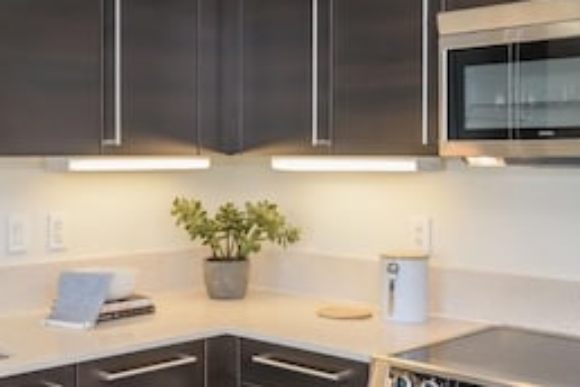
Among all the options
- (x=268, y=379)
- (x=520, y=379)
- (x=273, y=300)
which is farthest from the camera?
(x=273, y=300)

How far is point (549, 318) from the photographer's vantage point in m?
2.73

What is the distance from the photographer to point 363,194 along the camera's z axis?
3.16 meters

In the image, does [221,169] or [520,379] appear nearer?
[520,379]

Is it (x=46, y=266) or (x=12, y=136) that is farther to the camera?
(x=46, y=266)

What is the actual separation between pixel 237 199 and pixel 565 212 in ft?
4.28

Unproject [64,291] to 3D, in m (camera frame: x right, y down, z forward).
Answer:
(-0.69, 0.30, 2.68)

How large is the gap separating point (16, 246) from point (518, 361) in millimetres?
1522

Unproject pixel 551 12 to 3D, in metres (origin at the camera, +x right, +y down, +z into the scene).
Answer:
(0.64, -0.45, 2.31)

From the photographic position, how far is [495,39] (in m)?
2.41

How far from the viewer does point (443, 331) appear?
8.83 feet

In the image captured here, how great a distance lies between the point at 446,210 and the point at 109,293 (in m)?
1.10

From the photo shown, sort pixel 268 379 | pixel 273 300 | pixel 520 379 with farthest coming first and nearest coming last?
pixel 273 300
pixel 268 379
pixel 520 379

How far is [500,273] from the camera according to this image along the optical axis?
9.29 ft

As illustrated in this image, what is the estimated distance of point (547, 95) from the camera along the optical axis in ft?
7.68

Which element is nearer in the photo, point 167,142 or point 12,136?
point 12,136

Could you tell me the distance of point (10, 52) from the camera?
236 cm

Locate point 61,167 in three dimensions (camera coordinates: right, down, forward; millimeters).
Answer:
(-720, -81, 2779)

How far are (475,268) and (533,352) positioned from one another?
456mm

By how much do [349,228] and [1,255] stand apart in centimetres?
119

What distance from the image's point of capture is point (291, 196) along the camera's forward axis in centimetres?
338

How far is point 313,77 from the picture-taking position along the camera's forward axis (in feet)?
9.23

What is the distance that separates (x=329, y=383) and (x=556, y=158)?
0.82 meters
